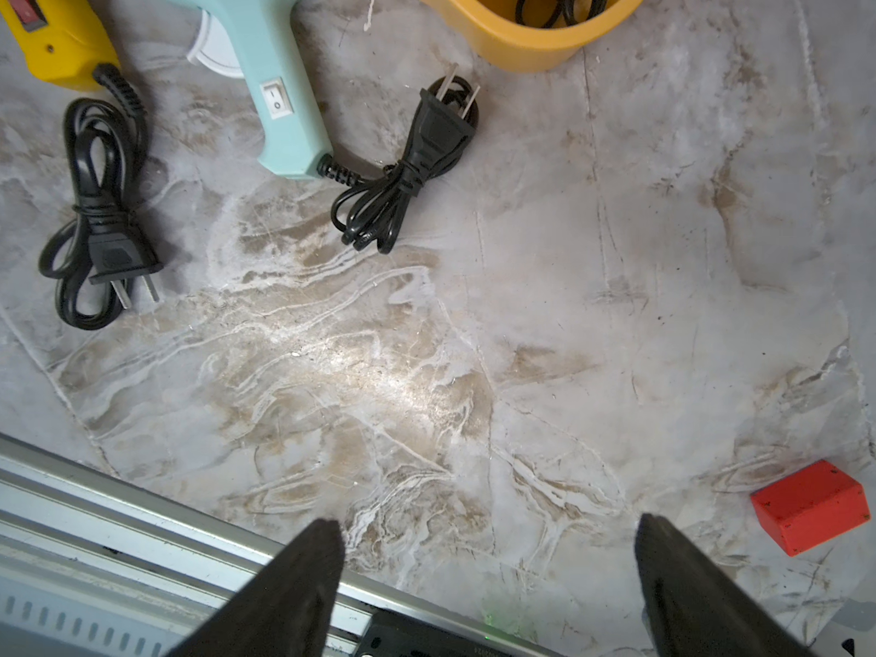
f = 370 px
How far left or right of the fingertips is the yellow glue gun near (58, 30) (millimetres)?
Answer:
192 mm left
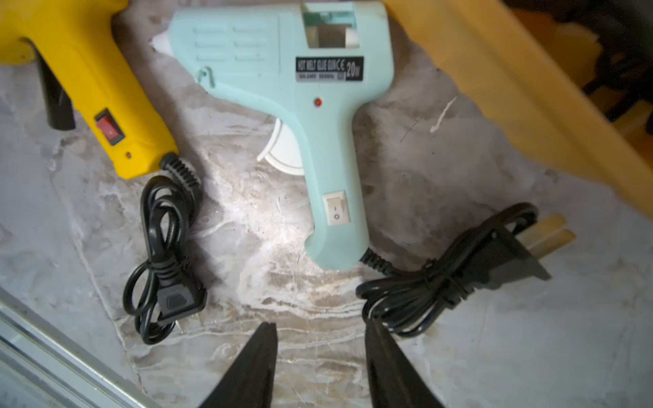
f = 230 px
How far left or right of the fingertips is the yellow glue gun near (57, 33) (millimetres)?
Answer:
125 mm left
